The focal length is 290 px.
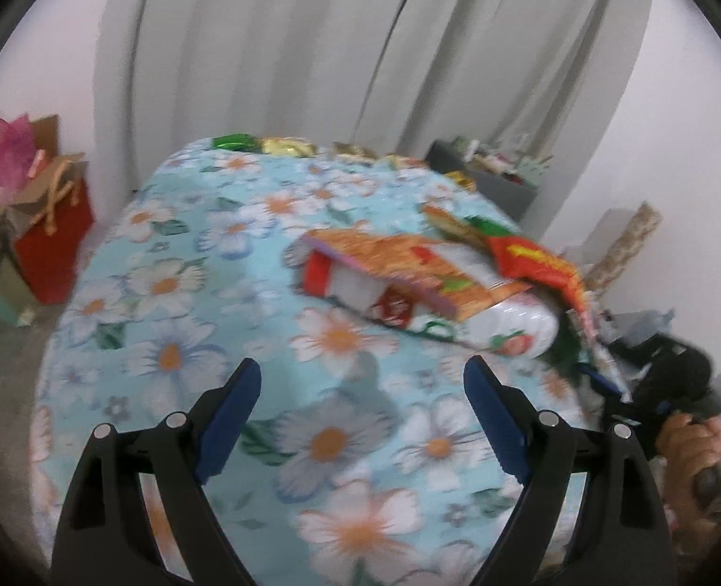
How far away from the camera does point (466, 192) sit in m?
0.476

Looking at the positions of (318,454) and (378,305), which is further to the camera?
(378,305)

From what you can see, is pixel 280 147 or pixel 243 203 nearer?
pixel 243 203

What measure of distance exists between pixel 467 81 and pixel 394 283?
4.384ft

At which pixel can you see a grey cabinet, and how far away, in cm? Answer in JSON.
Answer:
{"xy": [485, 174], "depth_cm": 107.7}

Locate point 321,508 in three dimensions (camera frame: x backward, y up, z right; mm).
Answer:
(-111, -104, -19)

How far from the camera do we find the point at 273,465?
120 millimetres

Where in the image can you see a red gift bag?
(50, 240)

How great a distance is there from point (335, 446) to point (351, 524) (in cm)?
4.4

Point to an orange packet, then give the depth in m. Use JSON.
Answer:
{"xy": [409, 263], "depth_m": 0.160}

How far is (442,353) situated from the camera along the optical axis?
0.204m

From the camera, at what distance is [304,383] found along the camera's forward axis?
157 mm

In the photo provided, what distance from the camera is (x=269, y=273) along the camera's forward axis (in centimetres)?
20.6

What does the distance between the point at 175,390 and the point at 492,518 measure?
0.196 m

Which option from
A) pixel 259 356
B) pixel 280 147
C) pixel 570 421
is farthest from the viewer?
pixel 280 147

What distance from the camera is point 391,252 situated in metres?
0.173

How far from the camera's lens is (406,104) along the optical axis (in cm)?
93.8

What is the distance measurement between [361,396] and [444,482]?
0.073 m

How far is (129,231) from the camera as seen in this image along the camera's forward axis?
19.1 centimetres

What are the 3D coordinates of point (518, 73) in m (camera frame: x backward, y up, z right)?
(-0.971, 1.089, 0.784)
